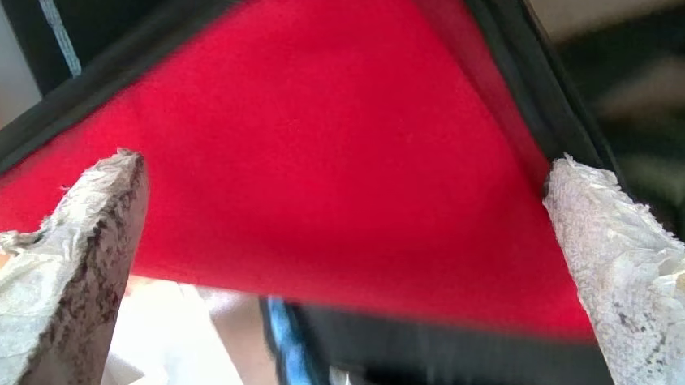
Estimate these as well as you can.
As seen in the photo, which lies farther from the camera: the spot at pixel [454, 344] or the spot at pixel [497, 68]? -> the spot at pixel [454, 344]
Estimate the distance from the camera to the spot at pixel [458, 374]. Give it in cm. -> 26.3 cm
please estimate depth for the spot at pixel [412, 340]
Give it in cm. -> 27.9 cm
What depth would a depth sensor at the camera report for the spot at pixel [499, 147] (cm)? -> 20.9 cm
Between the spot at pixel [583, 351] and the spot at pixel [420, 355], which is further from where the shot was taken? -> the spot at pixel [420, 355]
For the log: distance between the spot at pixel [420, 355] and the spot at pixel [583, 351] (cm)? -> 8.8 cm
